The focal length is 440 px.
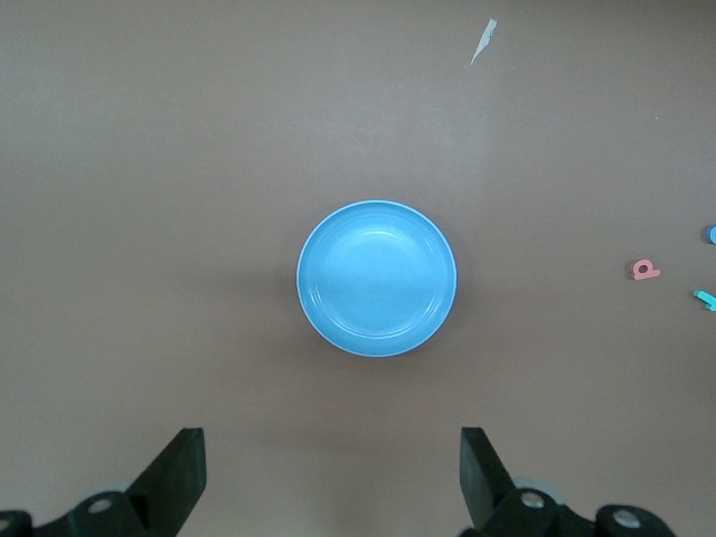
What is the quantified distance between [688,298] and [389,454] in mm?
443

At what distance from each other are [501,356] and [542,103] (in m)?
0.32

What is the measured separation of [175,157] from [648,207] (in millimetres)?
592

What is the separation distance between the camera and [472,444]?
0.14m

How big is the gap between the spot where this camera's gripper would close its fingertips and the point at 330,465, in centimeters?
49.4

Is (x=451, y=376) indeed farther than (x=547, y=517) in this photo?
Yes

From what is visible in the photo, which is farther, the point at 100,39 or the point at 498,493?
the point at 100,39

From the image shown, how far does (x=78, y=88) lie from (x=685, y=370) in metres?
0.85

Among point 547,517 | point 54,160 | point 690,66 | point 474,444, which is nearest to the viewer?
point 547,517

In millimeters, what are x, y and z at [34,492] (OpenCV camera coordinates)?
(-480, 322, 632)

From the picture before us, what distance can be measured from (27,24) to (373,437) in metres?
0.68

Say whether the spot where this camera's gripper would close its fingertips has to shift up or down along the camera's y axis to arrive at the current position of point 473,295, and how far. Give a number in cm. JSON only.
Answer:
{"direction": "up", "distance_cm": 3.3}

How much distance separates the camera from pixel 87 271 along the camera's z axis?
572mm

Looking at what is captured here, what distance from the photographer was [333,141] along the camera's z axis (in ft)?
1.74

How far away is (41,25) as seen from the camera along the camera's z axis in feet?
1.70

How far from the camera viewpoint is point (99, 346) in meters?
0.59

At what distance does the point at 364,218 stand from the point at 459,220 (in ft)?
0.39

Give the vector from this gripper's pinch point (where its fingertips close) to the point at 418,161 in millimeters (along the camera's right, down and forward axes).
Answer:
(81, -199, 368)

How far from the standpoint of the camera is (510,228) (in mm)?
543

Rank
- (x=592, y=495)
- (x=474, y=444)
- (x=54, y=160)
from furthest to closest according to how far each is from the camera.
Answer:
(x=592, y=495)
(x=54, y=160)
(x=474, y=444)

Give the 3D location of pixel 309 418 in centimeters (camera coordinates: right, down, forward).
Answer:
(-7.2, 20.1, 59.9)

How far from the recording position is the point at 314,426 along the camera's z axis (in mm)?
601

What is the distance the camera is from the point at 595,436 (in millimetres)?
587

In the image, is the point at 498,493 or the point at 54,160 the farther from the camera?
the point at 54,160

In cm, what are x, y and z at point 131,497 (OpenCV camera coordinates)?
(-6.0, 5.9, 11.3)

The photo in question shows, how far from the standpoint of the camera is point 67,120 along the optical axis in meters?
0.54

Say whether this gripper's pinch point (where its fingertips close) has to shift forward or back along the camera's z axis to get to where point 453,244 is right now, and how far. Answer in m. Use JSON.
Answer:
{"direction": "forward", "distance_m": 0.385}
